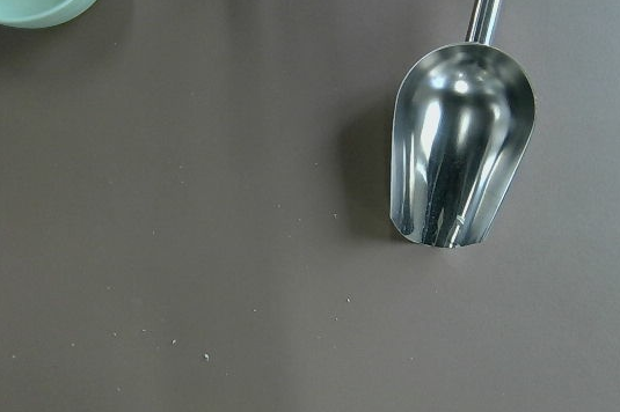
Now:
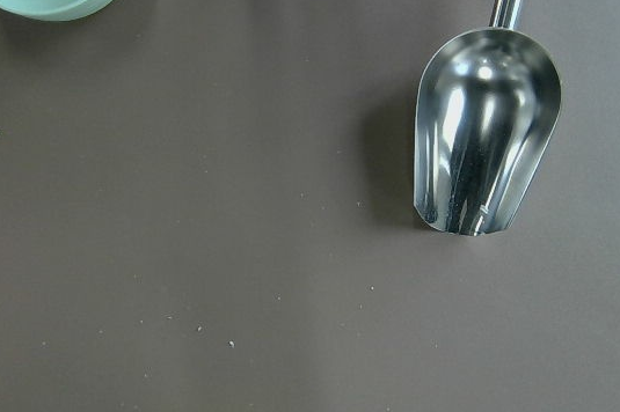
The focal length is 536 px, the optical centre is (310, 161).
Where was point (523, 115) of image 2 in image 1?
[498, 128]
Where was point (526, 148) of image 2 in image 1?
[501, 161]
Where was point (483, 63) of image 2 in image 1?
[459, 76]
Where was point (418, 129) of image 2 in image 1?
[395, 141]
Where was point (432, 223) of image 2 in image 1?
[408, 236]
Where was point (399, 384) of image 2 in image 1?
[374, 396]
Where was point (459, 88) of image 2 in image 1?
[436, 101]
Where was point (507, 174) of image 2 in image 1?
[482, 186]
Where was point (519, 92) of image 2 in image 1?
[494, 105]
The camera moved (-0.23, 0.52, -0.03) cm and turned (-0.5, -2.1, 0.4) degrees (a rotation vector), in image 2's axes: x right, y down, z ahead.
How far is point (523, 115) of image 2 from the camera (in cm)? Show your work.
Same point in image 1: (498, 128)
Lens distortion: small
With the camera's turn undone = (498, 128) rotated by (0.5, 2.1, -0.4) degrees = (520, 121)
Parallax in y = 121 − 115 = 6 px, too small to triangulate
Depth ≈ 37.4 cm
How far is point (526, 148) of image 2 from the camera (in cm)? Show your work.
Same point in image 1: (501, 161)
Lens distortion: small
With the camera's turn undone = (501, 161) rotated by (0.5, 2.1, -0.4) degrees = (523, 155)
Parallax in y = 155 − 148 = 7 px, too small to triangulate
Depth ≈ 37.3 cm
